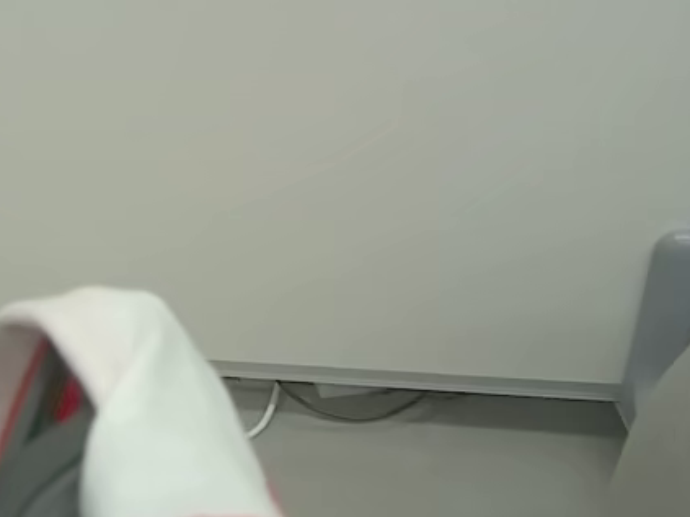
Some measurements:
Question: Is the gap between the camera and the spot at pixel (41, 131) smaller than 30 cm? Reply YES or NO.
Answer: NO

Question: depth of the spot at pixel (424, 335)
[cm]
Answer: 80.9 cm

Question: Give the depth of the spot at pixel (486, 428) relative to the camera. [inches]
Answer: 34.8 in

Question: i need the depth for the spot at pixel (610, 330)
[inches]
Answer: 31.5 in

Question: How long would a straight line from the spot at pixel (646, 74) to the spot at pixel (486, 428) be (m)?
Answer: 0.382 m

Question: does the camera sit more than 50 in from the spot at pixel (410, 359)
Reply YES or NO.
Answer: NO

